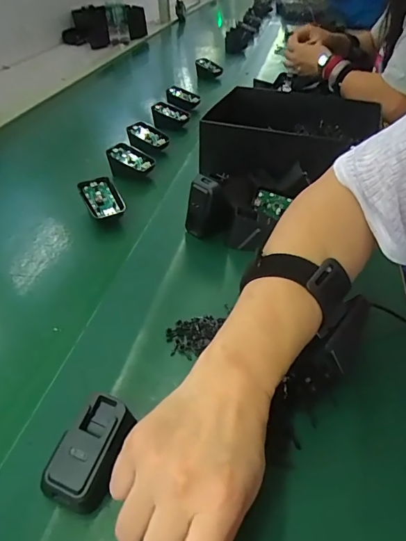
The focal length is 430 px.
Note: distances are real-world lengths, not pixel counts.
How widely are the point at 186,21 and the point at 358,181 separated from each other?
1.57 m

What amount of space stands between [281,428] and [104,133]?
2.502ft

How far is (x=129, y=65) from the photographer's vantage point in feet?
3.67

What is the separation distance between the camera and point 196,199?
48.1 centimetres

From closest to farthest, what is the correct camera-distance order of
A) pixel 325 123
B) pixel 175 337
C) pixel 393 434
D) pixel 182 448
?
1. pixel 182 448
2. pixel 393 434
3. pixel 175 337
4. pixel 325 123

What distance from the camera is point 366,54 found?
1067 millimetres

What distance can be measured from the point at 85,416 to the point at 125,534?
78 mm

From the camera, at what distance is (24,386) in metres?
0.35

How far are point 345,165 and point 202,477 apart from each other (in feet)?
0.80

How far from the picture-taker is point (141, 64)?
3.822ft

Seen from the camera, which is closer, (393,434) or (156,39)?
(393,434)

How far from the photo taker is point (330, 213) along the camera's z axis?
32.1cm

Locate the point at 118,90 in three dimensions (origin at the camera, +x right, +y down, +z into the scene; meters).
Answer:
(-0.202, -0.429, 1.023)

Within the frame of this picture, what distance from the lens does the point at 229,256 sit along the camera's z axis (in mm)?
481

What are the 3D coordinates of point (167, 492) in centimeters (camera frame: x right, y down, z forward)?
(-1.8, 11.3, 21.8)

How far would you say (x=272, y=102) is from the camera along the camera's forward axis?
2.178 feet

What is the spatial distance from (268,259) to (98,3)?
127.7 cm

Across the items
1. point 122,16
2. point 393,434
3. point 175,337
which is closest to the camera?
point 393,434

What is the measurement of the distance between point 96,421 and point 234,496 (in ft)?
0.37

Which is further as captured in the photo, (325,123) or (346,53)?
(346,53)

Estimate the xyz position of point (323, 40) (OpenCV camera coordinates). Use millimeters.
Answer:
(286, -544, 1014)

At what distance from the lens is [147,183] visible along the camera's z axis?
0.64m

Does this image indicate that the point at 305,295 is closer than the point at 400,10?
Yes
